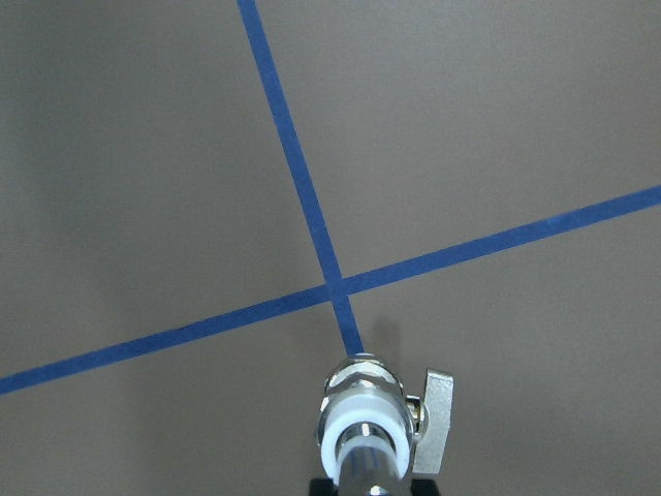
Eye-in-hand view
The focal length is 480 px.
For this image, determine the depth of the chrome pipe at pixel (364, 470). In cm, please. 15.5
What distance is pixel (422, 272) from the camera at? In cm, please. 26.9
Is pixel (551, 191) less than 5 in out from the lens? No.
